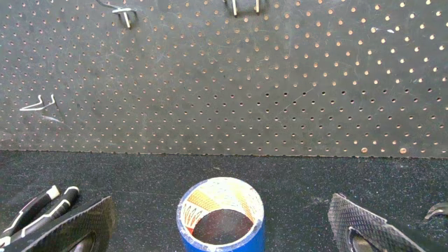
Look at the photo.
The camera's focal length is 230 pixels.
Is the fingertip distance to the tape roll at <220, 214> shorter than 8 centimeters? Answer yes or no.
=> No
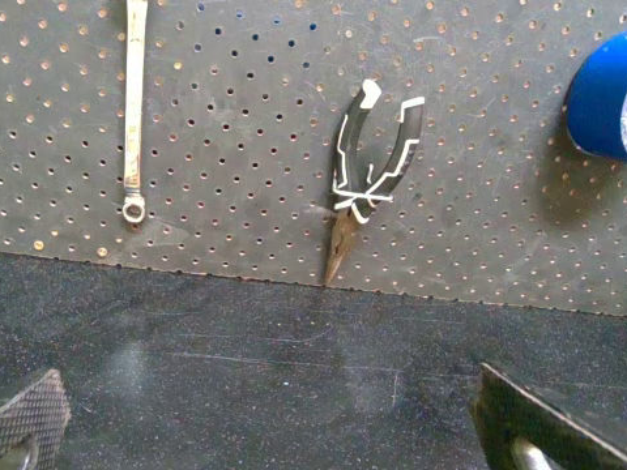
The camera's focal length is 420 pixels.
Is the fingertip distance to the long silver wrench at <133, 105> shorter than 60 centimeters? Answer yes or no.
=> Yes
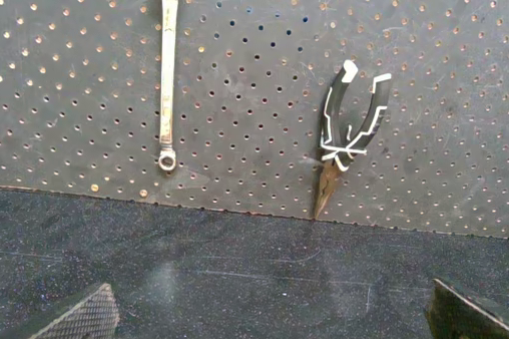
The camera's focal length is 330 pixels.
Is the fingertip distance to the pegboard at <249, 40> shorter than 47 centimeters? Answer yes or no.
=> Yes
